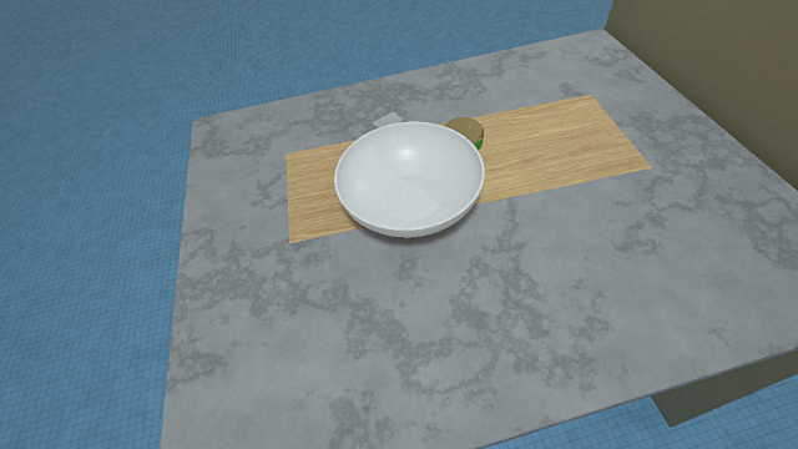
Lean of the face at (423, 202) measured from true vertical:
90°
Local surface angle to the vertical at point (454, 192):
62°
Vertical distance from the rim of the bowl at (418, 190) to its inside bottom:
7 cm
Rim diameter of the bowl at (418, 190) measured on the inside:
25 cm
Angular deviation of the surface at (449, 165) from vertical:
56°
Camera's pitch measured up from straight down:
37°
